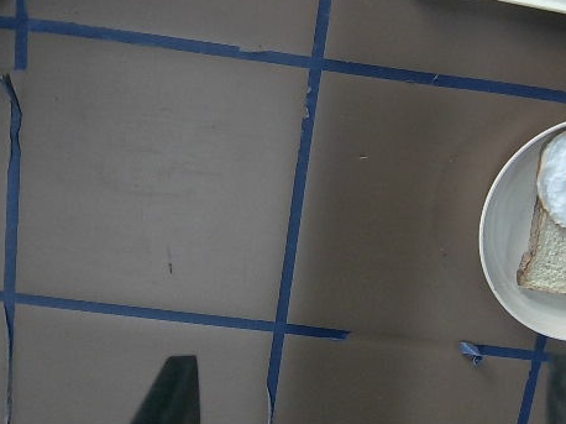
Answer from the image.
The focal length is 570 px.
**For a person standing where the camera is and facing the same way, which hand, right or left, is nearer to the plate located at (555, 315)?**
right

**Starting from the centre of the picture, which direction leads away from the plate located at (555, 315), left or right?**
left

